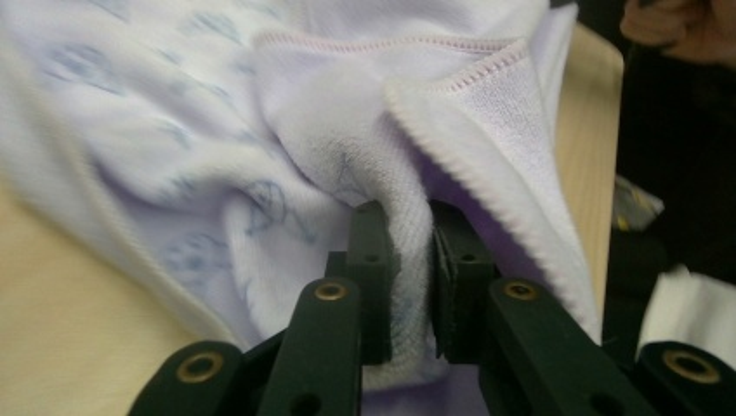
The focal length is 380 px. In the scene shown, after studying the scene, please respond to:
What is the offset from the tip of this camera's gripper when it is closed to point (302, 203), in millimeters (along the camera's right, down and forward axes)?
(-32, -4, 17)

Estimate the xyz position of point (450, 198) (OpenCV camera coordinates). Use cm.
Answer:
(2.2, -0.3, 10.0)

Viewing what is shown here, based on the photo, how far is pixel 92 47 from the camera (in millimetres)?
172

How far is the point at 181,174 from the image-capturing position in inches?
5.29

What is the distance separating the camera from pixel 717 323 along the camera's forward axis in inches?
10.15

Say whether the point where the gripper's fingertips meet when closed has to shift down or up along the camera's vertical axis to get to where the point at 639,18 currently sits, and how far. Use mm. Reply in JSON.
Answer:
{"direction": "up", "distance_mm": 146}

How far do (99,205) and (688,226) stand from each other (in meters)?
0.524

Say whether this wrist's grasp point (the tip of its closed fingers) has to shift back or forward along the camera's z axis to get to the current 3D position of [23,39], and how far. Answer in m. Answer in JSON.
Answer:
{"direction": "forward", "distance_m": 0.056}

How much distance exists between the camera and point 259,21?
23.7 centimetres

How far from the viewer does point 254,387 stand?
0.209 feet

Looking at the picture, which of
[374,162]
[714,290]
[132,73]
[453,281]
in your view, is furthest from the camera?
[714,290]

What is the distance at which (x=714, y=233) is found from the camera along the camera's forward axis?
390mm

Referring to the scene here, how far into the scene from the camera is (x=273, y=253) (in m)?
0.135

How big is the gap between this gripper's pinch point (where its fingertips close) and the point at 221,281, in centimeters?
6.6

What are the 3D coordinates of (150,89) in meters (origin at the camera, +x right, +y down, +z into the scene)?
(-0.100, -0.055, 0.172)

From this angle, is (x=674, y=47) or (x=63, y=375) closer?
(x=63, y=375)

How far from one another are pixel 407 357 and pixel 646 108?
0.456 meters

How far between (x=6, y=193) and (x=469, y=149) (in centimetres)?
15.3

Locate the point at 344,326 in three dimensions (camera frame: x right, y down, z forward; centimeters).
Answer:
(-0.4, 1.9, 6.1)

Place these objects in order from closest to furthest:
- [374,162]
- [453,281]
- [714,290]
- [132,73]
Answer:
1. [453,281]
2. [374,162]
3. [132,73]
4. [714,290]

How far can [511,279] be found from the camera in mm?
73

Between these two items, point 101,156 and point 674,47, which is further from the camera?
point 674,47

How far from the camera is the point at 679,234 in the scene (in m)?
0.417

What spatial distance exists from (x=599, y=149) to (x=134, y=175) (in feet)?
1.097

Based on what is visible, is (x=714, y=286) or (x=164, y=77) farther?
(x=714, y=286)

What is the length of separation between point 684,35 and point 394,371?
343 mm

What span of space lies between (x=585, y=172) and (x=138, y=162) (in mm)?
291
